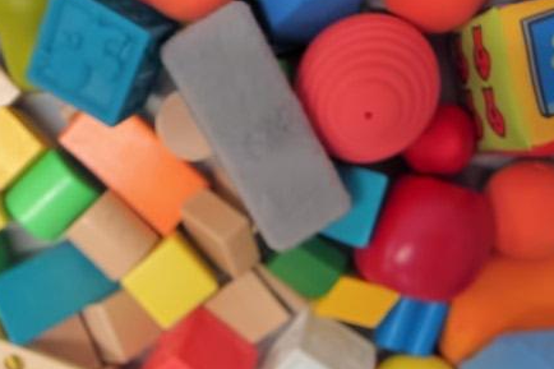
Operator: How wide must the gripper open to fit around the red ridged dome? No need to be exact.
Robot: approximately 75 mm
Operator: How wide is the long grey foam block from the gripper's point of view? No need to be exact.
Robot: approximately 51 mm
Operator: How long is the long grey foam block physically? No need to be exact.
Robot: approximately 129 mm
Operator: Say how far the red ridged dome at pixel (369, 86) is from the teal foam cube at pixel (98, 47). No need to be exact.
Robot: approximately 142 mm
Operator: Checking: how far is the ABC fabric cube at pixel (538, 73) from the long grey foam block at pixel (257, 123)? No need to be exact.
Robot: approximately 147 mm
